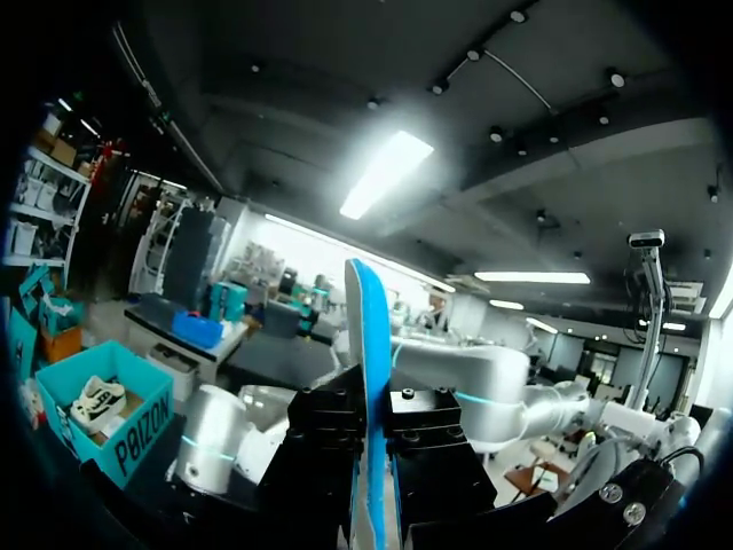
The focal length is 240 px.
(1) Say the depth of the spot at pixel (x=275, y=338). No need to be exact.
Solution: 2.01 m
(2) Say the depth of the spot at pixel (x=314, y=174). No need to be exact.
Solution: 3.55 m
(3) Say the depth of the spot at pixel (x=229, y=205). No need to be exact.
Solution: 4.59 m
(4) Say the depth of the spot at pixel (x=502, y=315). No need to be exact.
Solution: 5.55 m
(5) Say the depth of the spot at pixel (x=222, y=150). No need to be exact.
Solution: 3.31 m
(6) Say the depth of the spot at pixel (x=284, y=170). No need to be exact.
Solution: 3.63 m
